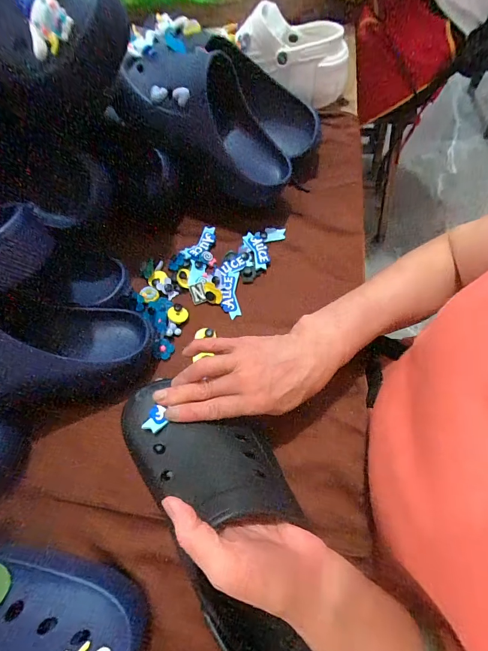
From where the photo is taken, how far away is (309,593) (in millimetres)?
216

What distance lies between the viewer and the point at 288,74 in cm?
52.5

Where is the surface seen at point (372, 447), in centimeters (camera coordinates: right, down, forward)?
(11.5, 11.0, 30.8)

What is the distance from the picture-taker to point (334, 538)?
1.026ft

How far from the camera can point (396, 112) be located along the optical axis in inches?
32.72

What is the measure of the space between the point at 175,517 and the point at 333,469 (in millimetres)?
174

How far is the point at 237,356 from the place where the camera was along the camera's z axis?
307 millimetres

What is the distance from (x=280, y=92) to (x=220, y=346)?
0.341m

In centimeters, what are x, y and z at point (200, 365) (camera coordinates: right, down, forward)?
(-3.9, 3.6, 30.6)

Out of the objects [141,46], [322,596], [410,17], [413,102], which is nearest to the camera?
[322,596]

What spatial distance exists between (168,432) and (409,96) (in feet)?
2.979

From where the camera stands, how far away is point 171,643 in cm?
28.9

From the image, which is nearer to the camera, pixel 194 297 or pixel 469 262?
pixel 469 262

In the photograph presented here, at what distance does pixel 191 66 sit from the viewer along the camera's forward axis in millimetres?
386

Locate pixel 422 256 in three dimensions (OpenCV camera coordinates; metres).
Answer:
(0.187, -0.072, 0.358)

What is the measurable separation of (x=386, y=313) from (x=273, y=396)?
0.463 feet

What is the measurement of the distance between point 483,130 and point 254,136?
168.3cm

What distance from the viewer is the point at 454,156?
4.735 ft

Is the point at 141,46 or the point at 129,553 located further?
the point at 141,46

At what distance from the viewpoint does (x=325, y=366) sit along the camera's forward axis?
0.306 metres

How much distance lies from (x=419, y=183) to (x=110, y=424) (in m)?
1.354

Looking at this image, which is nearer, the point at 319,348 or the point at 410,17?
the point at 319,348

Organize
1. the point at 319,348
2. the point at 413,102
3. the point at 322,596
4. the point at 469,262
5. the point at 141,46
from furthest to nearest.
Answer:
the point at 413,102 > the point at 141,46 > the point at 469,262 > the point at 319,348 > the point at 322,596
